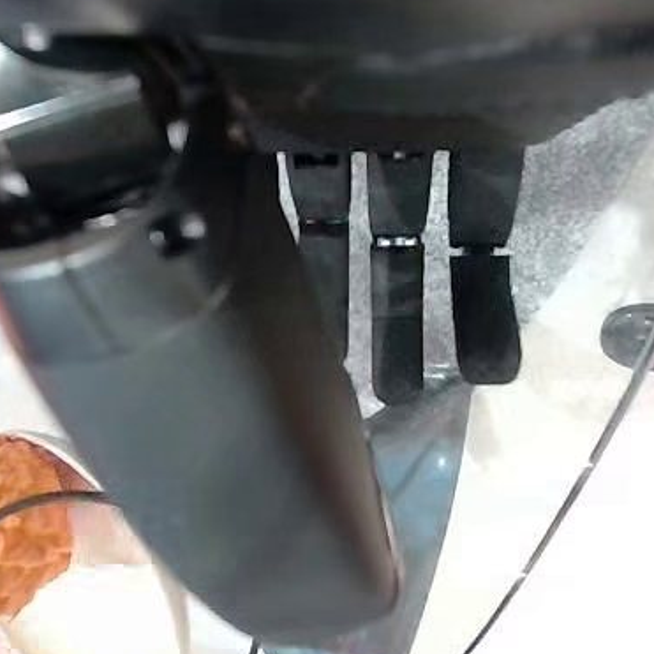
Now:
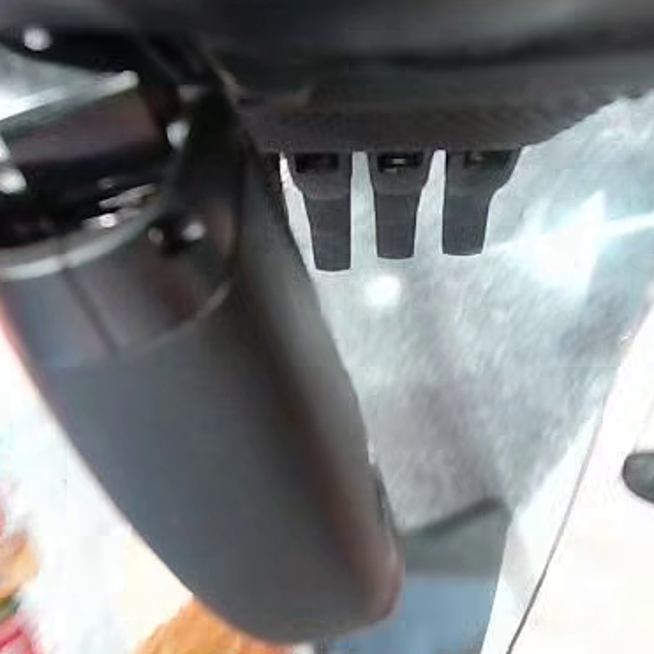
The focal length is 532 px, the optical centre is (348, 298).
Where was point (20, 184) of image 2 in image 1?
on the gripper
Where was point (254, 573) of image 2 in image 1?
on the gripper
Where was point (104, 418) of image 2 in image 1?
on the gripper
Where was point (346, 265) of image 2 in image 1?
moved
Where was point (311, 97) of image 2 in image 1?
on the gripper
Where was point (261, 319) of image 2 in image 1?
on the gripper
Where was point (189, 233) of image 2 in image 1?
on the gripper
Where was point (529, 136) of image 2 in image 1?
on the gripper
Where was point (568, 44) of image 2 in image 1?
on the gripper
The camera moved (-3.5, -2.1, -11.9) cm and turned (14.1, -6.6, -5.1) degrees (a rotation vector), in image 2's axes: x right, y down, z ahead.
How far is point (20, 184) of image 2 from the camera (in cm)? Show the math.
Match in image 1: it moves with the camera, so can't triangulate
Depth ~ 5.8 cm
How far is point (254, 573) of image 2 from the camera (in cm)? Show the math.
Match in image 1: it moves with the camera, so can't triangulate
Depth ~ 7.9 cm
